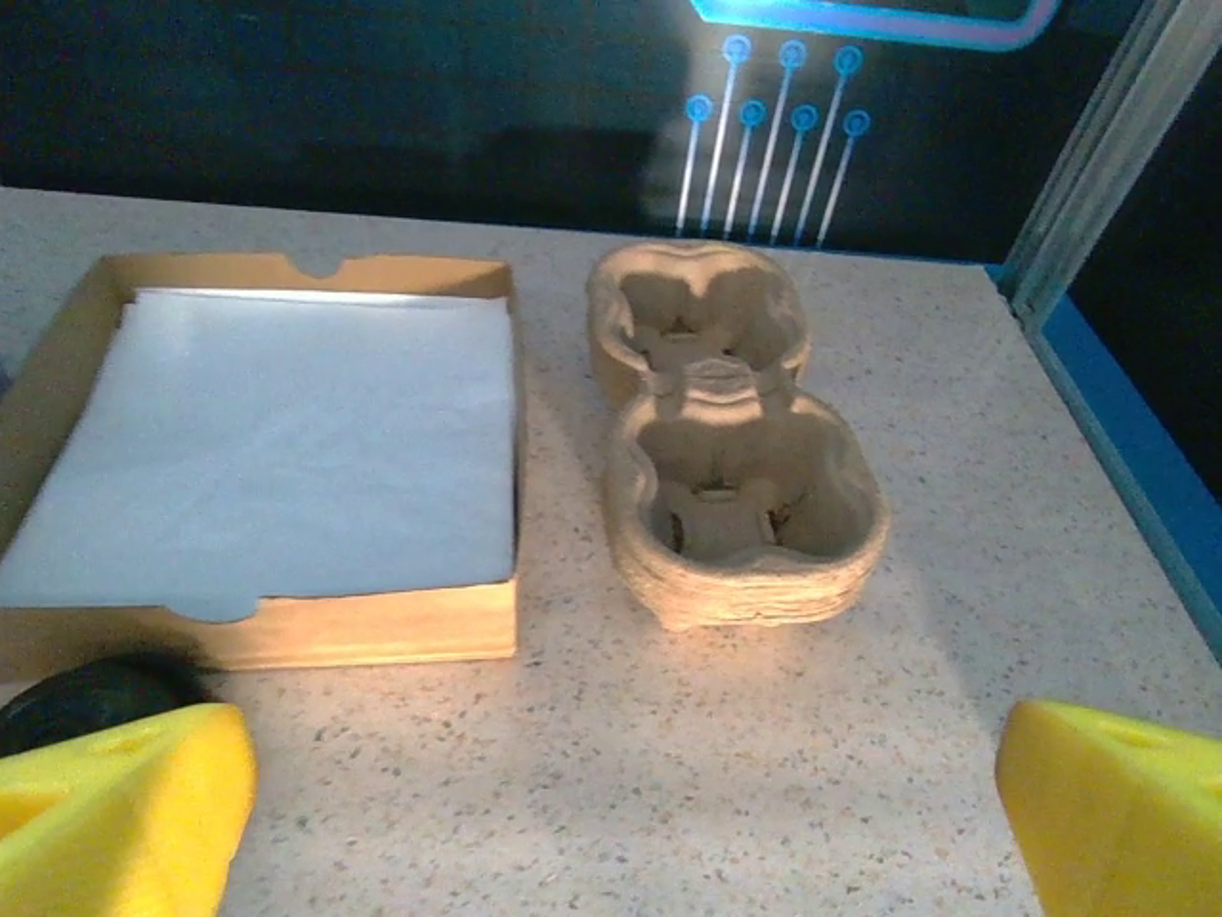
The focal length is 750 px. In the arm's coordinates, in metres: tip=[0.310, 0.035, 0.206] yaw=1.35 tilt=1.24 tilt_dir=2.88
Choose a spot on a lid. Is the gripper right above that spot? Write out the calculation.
Lid: pixel (96, 692)
Spot straight below the gripper: below the image
Gap right in the image ≈ -0.166 m
Gap up in the image ≈ 0.084 m
Image right, in the arm's axes = (cos(yaw), sin(yaw)) = (cos(1.35), sin(1.35)) = (0.219, 0.976)
Image up, in the arm's axes = (-sin(yaw), cos(yaw)) = (-0.976, 0.219)
Move = gap right × image right + gap up × image up = -0.166 × (0.219, 0.976) + 0.084 × (-0.976, 0.219) = (-0.118, -0.144) m
Target = tip + move = (0.310, 0.035) + (-0.118, -0.144) = (0.192, -0.109) m
Length of the move = √((-0.118)² + (-0.144)²) = 0.186 m
Lined up (within 0.02 m)? 0.186 ≥ 0.02, so no
